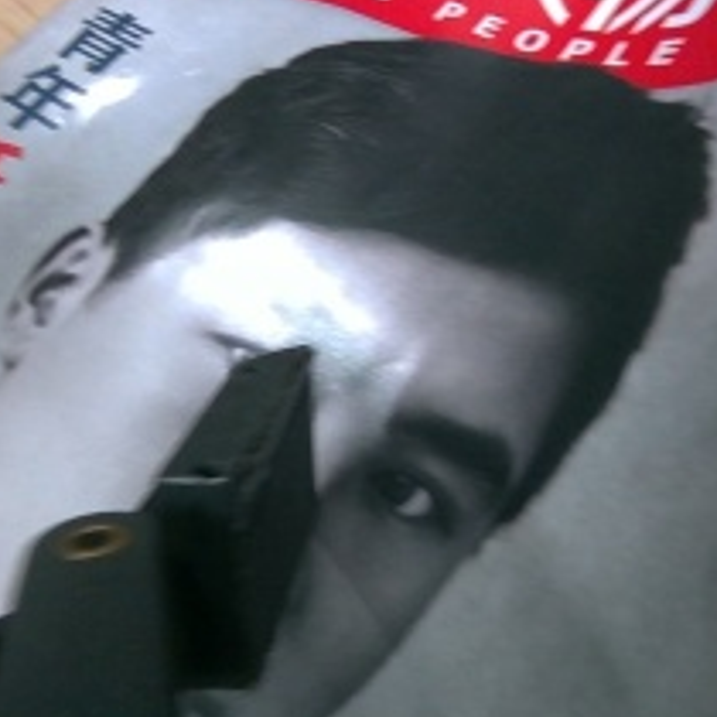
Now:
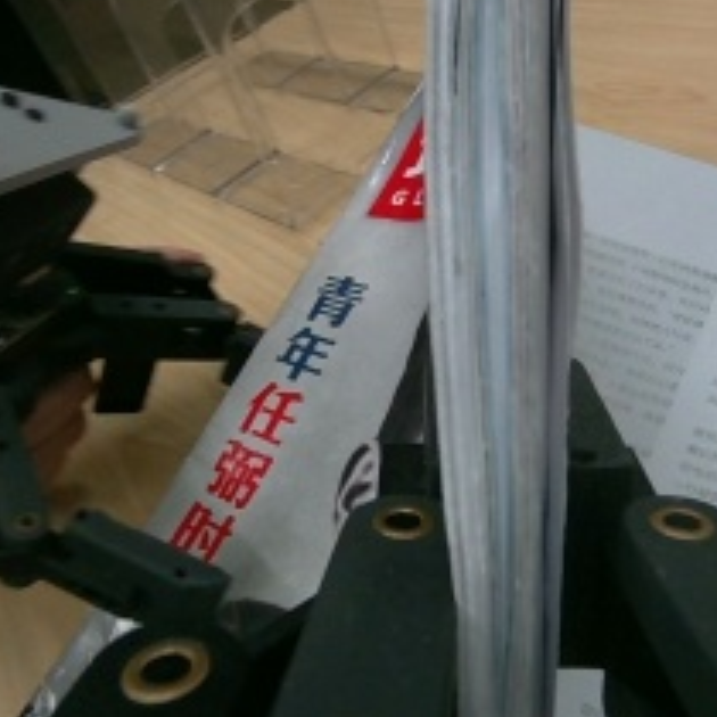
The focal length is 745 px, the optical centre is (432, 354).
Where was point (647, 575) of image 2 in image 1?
on the gripper
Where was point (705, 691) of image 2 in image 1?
on the gripper
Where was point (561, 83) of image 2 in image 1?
moved
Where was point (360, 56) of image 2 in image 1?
out of view
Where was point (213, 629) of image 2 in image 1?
on the gripper
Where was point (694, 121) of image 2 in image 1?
out of view
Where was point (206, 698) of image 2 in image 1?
on the gripper
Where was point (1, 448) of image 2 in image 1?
out of view
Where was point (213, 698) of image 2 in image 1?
on the gripper
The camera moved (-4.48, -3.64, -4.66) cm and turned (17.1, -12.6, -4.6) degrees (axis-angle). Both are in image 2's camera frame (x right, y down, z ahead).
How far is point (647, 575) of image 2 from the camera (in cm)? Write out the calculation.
Match in image 1: it moves with the camera, so can't triangulate
Depth: about 6.7 cm
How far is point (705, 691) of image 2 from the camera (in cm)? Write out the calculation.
Match in image 1: it moves with the camera, so can't triangulate
Depth: about 5.4 cm
